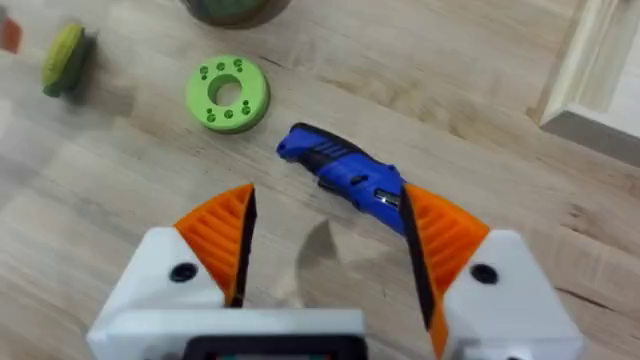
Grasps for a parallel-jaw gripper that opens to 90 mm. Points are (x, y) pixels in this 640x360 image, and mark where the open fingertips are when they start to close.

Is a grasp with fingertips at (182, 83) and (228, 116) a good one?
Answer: No

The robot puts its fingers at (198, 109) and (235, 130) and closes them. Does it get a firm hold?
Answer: No

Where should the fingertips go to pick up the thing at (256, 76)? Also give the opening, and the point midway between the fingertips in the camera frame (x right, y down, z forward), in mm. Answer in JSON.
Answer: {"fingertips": [[231, 149], [234, 91]], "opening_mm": 68, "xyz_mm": [-102, -61, 406]}

